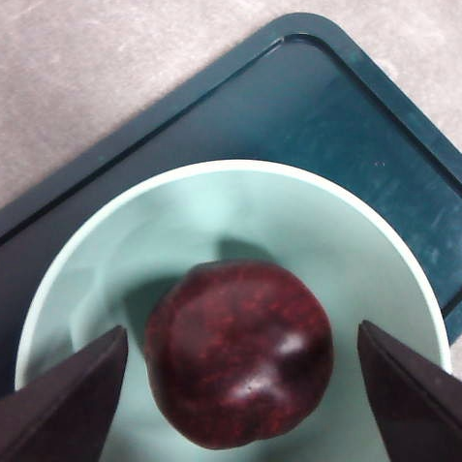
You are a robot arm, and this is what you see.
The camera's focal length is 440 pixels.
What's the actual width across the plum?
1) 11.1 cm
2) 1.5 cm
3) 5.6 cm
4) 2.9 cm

3

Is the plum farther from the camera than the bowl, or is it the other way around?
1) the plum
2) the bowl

2

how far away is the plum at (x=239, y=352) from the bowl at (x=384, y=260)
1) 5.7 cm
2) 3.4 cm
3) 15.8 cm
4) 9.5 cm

1

